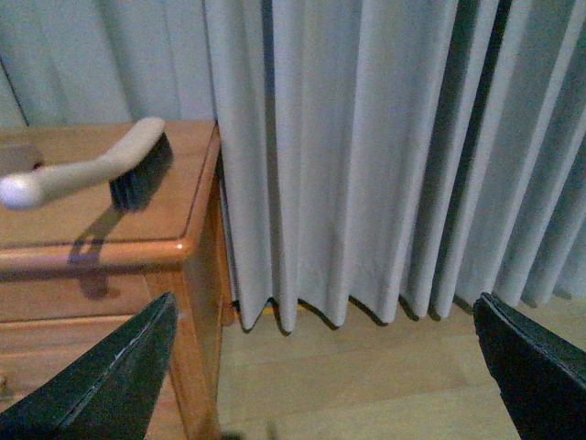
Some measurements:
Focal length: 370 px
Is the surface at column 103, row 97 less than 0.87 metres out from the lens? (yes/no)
Yes.

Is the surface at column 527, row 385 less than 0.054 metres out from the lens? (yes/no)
No.

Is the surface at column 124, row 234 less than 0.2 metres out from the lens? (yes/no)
No.

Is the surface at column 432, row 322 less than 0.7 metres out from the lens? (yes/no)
No.

